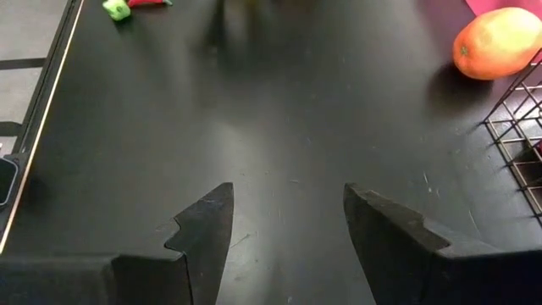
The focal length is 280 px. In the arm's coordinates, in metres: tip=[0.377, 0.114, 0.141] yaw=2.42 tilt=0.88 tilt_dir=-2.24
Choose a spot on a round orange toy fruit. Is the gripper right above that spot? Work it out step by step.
Round orange toy fruit: pixel (497, 45)
Spot straight below the gripper: (292, 256)
Error right in the image ≈ 0.207 m
Error up in the image ≈ 0.187 m
Image right, in the arm's axes = (cos(yaw), sin(yaw)) = (cos(2.42), sin(2.42)) = (-0.751, 0.661)
Image up, in the arm's axes = (-sin(yaw), cos(yaw)) = (-0.661, -0.751)
Move = error right × image right + error up × image up = 0.207 × (-0.751, 0.661) + 0.187 × (-0.661, -0.751) = (-0.279, -0.004) m
Goal = tip + move = (0.377, 0.114) + (-0.279, -0.004) = (0.098, 0.110) m
Distance to move = √((-0.279)² + (-0.004)²) = 0.279 m
Lined up (within 0.02 m)? 0.279 ≥ 0.02, so no
